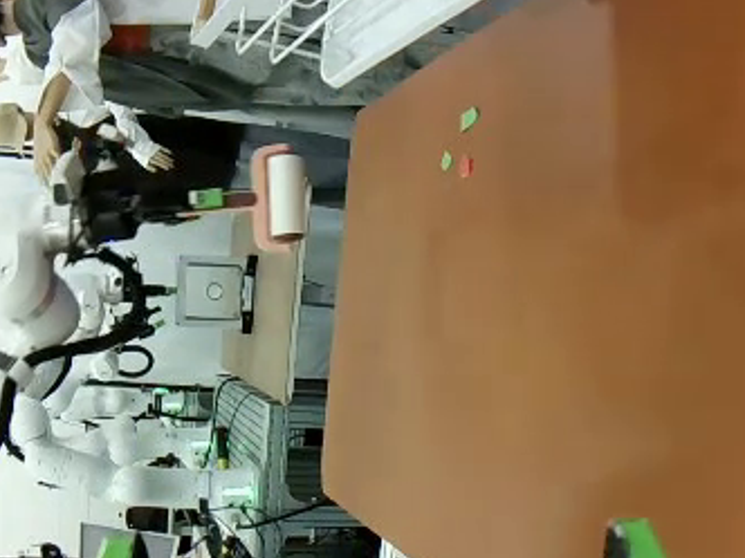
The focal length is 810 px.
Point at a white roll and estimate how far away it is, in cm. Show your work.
Pixel: (286, 169)
Endpoints: (284, 153), (288, 240)
Span in the image = √((288 − 284)² + (240 − 153)²) = 87 px
Real span ≈ 11.0 cm
Depth = focal length × real span / span in the image = 810 × 11.0 / 87 = 102.4 cm
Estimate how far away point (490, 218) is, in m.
0.861
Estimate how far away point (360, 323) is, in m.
1.283
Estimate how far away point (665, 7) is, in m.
0.576
